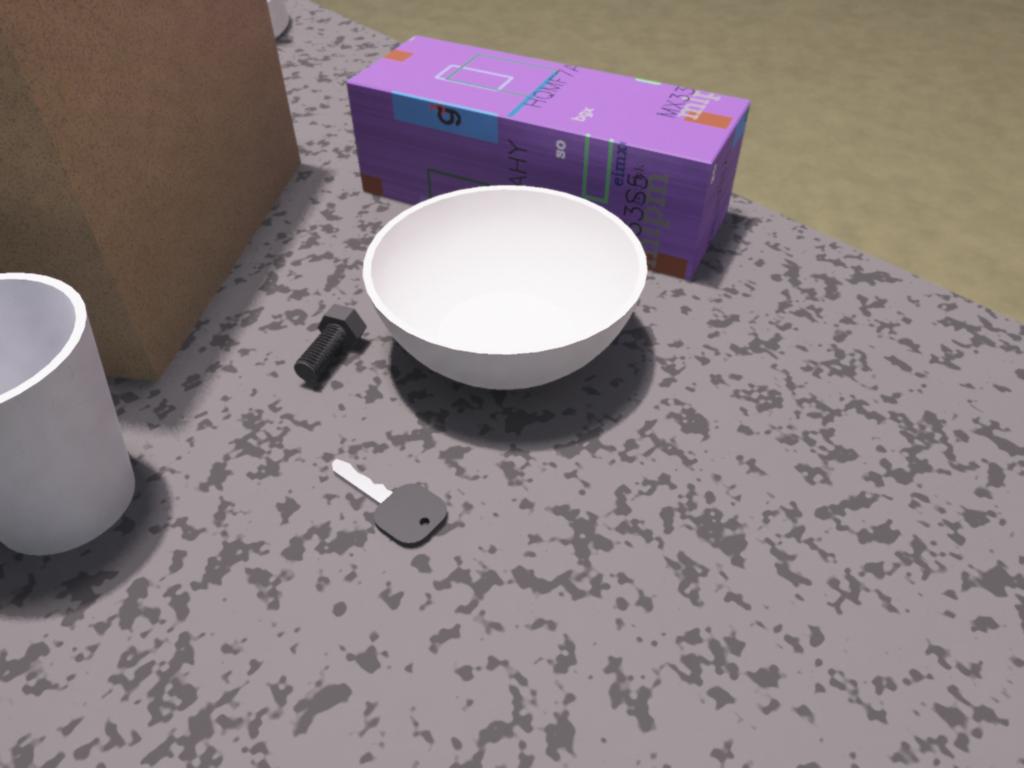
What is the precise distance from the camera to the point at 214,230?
15.82 inches

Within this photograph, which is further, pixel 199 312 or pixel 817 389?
pixel 199 312

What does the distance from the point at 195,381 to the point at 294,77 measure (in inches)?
12.89

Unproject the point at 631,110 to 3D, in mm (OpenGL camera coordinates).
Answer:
(61, 139, -405)

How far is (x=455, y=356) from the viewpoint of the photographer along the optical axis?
309 millimetres

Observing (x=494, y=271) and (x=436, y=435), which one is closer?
(x=436, y=435)

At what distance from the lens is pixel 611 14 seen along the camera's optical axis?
8.258 ft

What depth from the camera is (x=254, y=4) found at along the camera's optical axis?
0.422 metres

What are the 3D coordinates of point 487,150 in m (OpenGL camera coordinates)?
(-0.013, 0.123, -0.419)

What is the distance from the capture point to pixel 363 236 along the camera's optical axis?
1.462 ft

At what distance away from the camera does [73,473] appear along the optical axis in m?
0.275

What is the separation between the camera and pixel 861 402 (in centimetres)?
35.1

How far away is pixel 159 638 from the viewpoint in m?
0.273

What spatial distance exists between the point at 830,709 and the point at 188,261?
328mm

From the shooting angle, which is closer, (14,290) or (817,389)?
(14,290)

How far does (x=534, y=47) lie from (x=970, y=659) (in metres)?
2.334

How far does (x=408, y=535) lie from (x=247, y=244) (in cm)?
22.3
